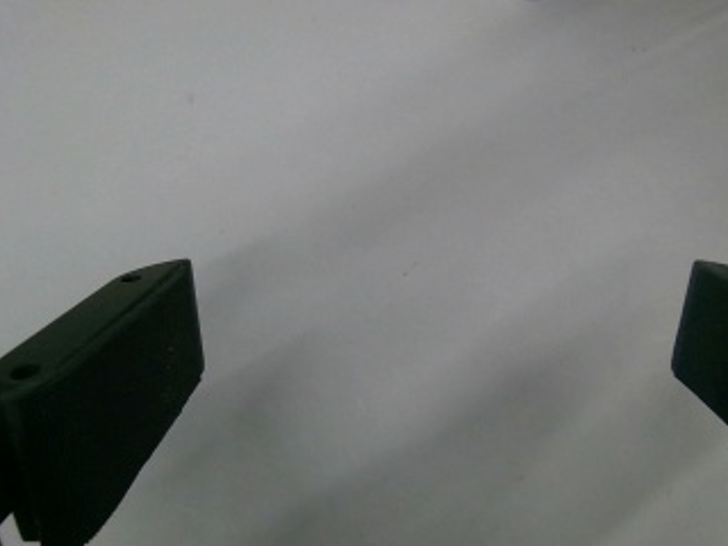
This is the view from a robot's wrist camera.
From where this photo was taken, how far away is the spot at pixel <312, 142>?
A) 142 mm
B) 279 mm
A)

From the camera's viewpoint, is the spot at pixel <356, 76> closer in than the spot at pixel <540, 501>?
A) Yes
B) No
B)

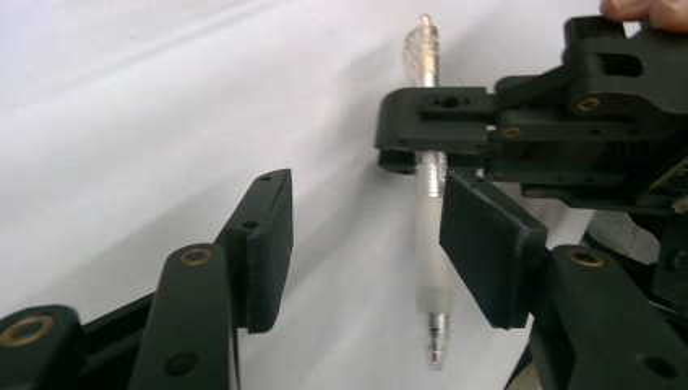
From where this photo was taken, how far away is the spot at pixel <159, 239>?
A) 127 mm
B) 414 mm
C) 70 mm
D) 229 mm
A)

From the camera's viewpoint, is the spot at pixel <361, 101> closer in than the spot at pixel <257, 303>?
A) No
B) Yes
A)

